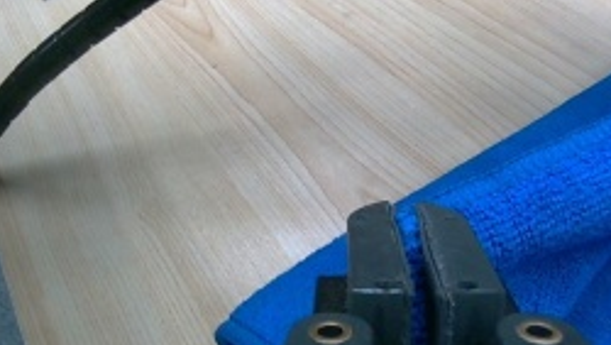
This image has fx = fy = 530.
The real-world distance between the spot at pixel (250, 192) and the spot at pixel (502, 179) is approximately 0.115 m.
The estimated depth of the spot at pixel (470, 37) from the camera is 0.277 m.
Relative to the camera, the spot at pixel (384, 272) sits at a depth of 0.080 m.
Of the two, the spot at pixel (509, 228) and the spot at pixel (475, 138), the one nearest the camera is the spot at pixel (509, 228).
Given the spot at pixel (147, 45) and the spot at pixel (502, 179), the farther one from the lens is the spot at pixel (147, 45).
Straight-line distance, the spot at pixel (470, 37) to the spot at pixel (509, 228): 0.181 m.
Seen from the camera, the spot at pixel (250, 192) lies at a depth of 0.218 m.
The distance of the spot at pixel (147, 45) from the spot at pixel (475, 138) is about 0.182 m.
